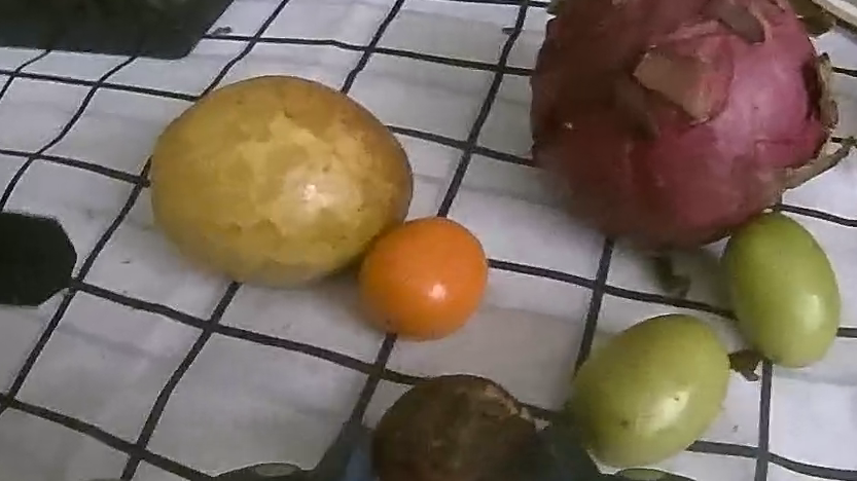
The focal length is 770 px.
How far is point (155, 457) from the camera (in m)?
0.169
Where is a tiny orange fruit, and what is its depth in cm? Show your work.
Location: (423, 279)
Edge pixels: (359, 279), (487, 279)
Size in the image = 487 - 359 = 128 px
Physical size: about 3.0 cm
Depth = focal length * physical size / size in the image = 770 * 3.0 / 128 = 18.0 cm
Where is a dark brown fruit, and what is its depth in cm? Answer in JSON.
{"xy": [457, 441], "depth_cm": 15.2}
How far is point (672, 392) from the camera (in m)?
0.153
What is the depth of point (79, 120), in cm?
24.8
